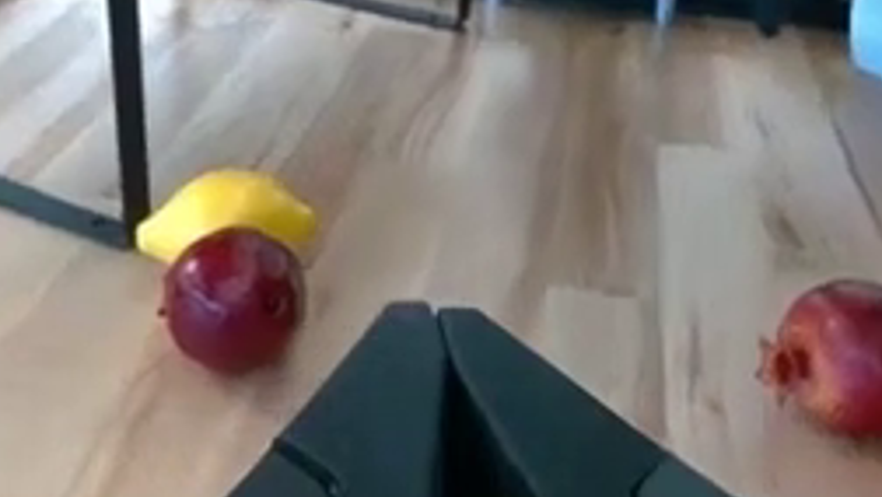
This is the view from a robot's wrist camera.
(1) Were this image turned on its side clockwise, would the pomegranate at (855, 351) be shown above or below the red apple?
A. above
B. below
Solution: B
(2) If you stood behind the lens, would the red apple be on your right compared to the pomegranate?
A. no
B. yes
Solution: A
